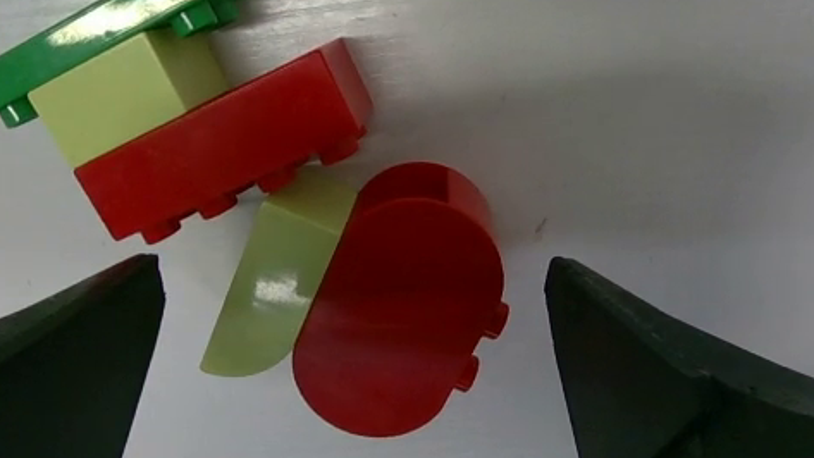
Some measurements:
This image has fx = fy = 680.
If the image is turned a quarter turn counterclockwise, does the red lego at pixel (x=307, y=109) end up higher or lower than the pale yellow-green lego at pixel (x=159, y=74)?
higher

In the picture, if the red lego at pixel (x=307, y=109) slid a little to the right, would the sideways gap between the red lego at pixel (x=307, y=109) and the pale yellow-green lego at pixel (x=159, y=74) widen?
yes

